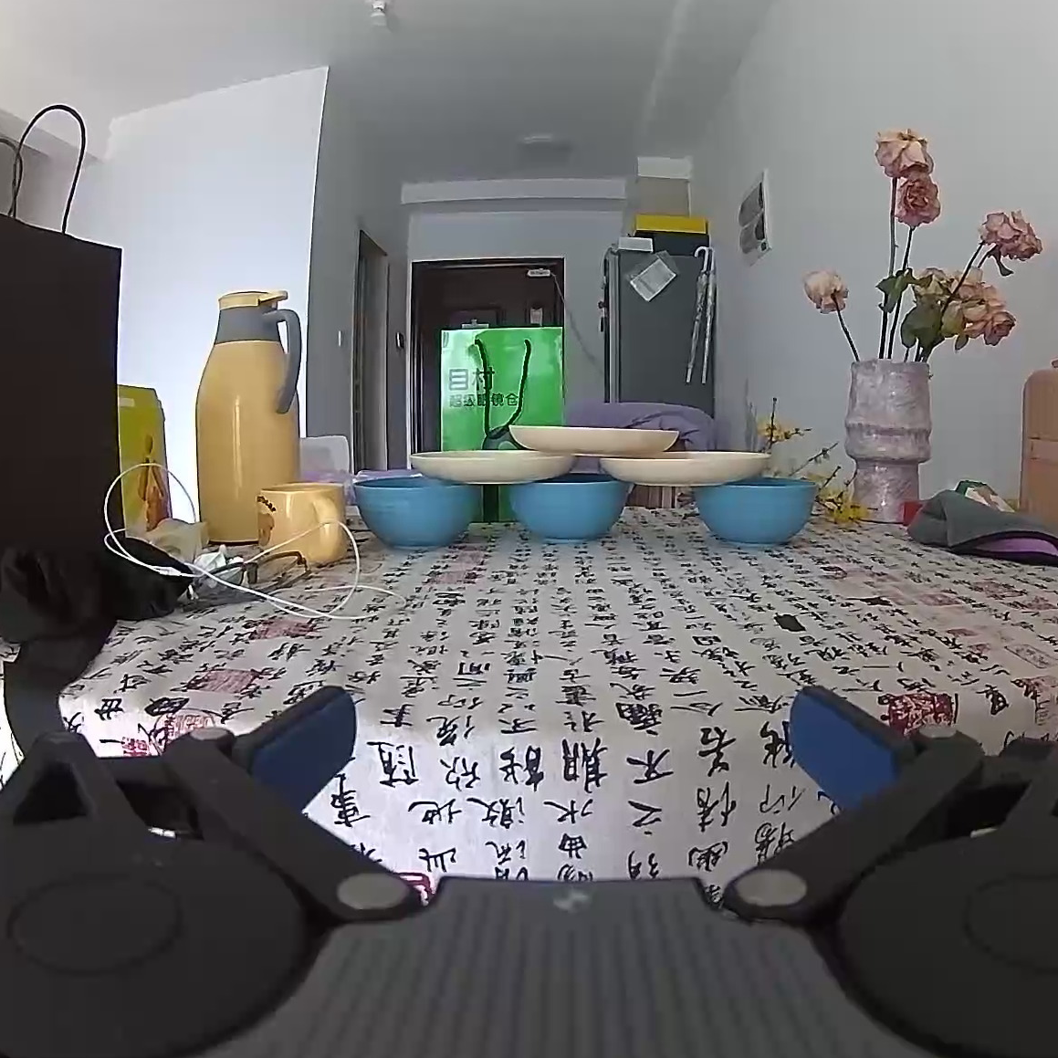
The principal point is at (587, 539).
Could you estimate the x, y, z coordinates of the yellow mug relative to the camera? I'd like them in cm, and the axes are x right, y down, z forward.
(-25.9, -0.5, 61.0)
